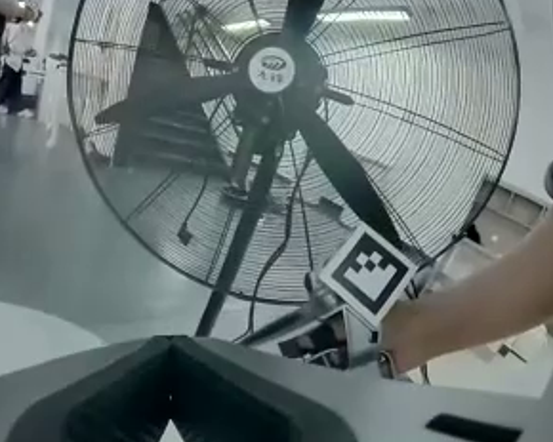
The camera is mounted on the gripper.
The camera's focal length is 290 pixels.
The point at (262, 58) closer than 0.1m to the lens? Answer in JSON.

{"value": false}

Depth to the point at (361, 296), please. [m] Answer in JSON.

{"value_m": 0.252}

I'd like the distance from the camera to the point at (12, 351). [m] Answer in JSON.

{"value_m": 0.225}

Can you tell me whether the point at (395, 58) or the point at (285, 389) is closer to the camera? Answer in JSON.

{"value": "point at (285, 389)"}

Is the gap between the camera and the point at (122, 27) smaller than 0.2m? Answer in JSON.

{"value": false}

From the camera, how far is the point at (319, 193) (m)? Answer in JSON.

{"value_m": 0.516}

